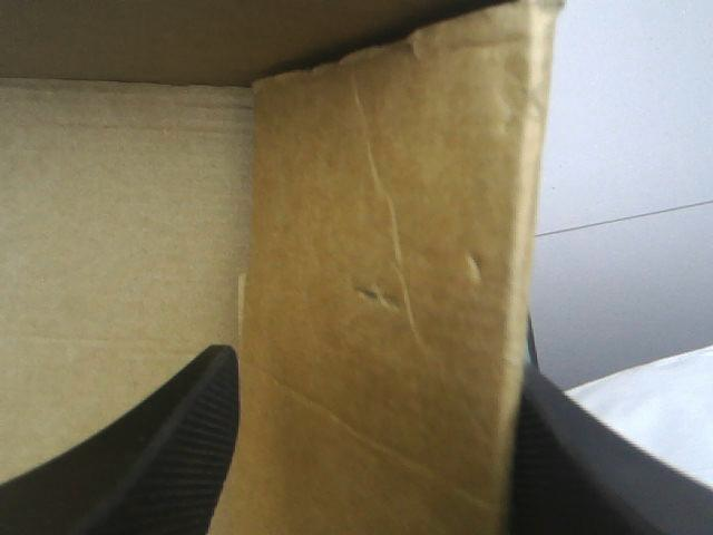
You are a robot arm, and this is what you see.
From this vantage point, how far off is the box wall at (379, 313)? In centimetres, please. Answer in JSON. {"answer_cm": 11.8}
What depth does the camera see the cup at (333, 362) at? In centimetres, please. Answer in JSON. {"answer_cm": null}
